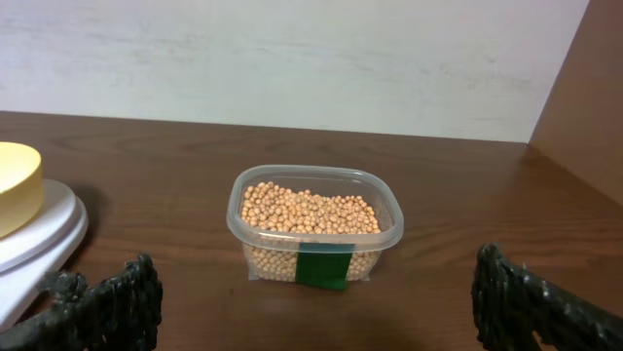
Prompt: If this photo were placed immediately to the left of another photo, would the bright yellow scoop near (20, 157) be closer to the join than to this photo's outer edge?
Response: No

Prompt: If something struck the scale near (37, 248) on its left as seen in the photo, would the scale near (37, 248) move toward the edge or the middle of the frame?
Response: The middle

